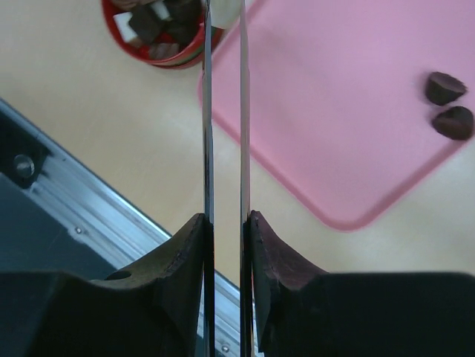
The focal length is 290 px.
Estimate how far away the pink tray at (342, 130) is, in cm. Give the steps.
True size ≈ 16.2 cm
Edges: (251, 115), (433, 115)
Size in the image = 433 - 251 = 182 px
Depth = focal length * true size / size in the image = 290 * 16.2 / 182 = 25.8 cm
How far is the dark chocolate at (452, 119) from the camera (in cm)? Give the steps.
True size ≈ 2.7 cm
Edges: (452, 107), (452, 139)
Size in the image = 139 - 107 = 32 px
Depth = focal length * true size / size in the image = 290 * 2.7 / 32 = 24.5 cm
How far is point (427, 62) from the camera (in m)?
0.245
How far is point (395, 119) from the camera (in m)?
0.261
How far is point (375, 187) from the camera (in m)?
0.279
